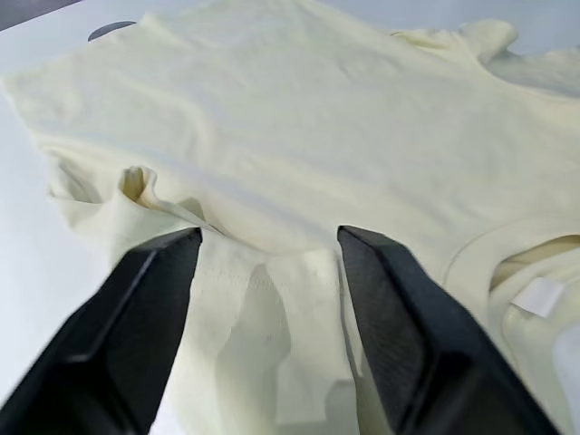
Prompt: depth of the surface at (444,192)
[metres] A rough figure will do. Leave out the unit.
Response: 0.16

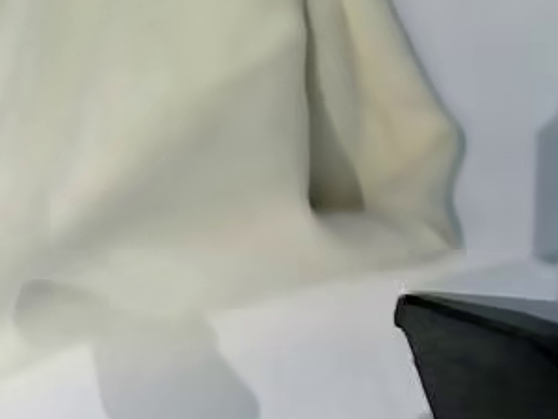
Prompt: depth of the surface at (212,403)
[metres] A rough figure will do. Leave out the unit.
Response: 0.12

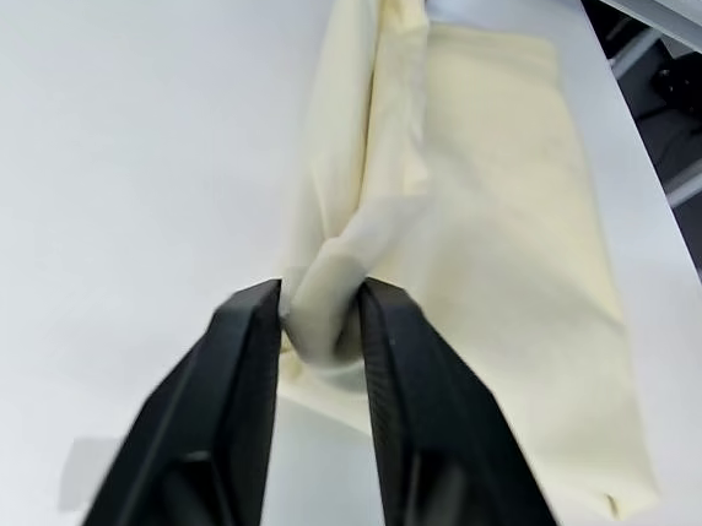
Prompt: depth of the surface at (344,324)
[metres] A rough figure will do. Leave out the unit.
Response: 0.09

